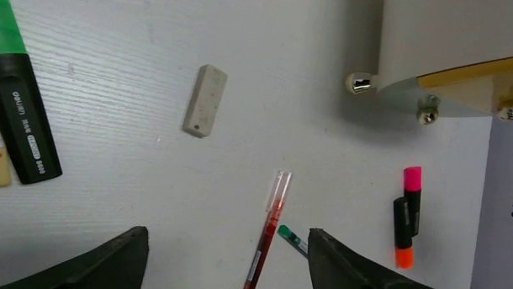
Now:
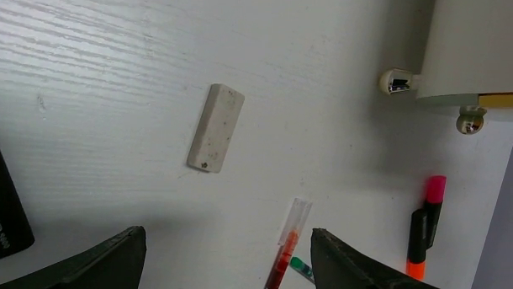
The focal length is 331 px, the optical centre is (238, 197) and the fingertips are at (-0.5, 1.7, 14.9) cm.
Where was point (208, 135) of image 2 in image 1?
[199, 103]
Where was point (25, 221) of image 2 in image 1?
[56, 156]
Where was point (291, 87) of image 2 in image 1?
[267, 74]
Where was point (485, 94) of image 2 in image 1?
[424, 75]
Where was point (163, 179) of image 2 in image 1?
[163, 138]
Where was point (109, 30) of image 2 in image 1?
[121, 20]
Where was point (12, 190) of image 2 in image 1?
[48, 130]
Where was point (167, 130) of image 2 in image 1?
[166, 99]
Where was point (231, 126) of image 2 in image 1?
[217, 98]
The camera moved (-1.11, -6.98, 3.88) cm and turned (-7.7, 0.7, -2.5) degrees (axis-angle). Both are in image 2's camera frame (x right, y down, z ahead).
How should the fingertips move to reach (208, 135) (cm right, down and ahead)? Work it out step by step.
In image 1: (199, 103)
Lens distortion: small
With the camera's turn undone = (199, 103) rotated by (7.7, -0.7, 2.5) degrees = (198, 51)
Shift in y = 51 − 135 = -84 px
Pixels from centre = 51 − 197 = -146 px
Depth = (focal length × move down − pixels from centre × move ahead) ÷ shift = (331 × (-6.98) − (-146) × 3.88) ÷ (-84) = (-2310.38 − (-566.48)) ÷ (-84) = -1743.9 ÷ (-84) = 20.8 cm
Right of the camera = (x − centre x) × depth ÷ focal length = (208 − 238) × 20.8 ÷ 331 = -1.9 cm
Down from the camera = (y − centre y) × depth ÷ focal length = (135 − 197) × 20.8 ÷ 331 = -3.9 cm
From the fingertips = (right, down, depth) − fingertips = (-1.9, -3.9, 20.8) − (-0.5, 1.7, 14.9) = (-1.4, -5.6, 5.9) cm
Between the fingers? no
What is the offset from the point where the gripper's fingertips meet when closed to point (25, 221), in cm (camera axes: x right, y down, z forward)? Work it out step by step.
In image 1: (56, 156)
Lens distortion: small
With the camera's turn undone = (56, 156) rotated by (7.7, -0.7, 2.5) degrees = (49, 101)
Shift in y = 101 − 221 = -120 px
Pixels from centre = 101 − 197 = -96 px
Depth = (focal length × move down − pixels from centre × move ahead) ÷ shift = (331 × (-6.98) − (-96) × 3.88) ÷ (-120) = (-2310.38 − (-372.48)) ÷ (-120) = -1937.9 ÷ (-120) = 16.1 cm
Right of the camera = (x − centre x) × depth ÷ focal length = (25 − 238) × 16.1 ÷ 331 = -10.4 cm
Down from the camera = (y − centre y) × depth ÷ focal length = (221 − 197) × 16.1 ÷ 331 = 1.2 cm
From the fingertips = (right, down, depth) − fingertips = (-10.4, 1.2, 16.1) − (-0.5, 1.7, 14.9) = (-9.9, -0.5, 1.2) cm
Between the fingers? no
